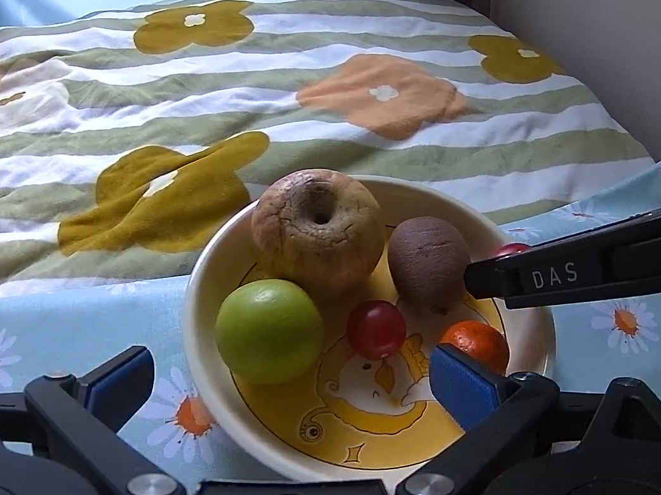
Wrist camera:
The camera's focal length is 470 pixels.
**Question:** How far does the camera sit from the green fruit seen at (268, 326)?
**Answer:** approx. 21 cm

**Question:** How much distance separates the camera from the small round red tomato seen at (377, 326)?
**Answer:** approx. 23 cm

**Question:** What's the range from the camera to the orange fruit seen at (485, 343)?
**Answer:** approx. 22 cm

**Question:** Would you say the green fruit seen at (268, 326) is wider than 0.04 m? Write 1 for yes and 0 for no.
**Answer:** 1

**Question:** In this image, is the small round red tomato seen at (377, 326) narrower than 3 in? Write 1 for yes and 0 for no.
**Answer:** 1

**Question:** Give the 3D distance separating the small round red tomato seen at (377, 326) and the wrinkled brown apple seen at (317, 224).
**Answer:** approx. 6 cm

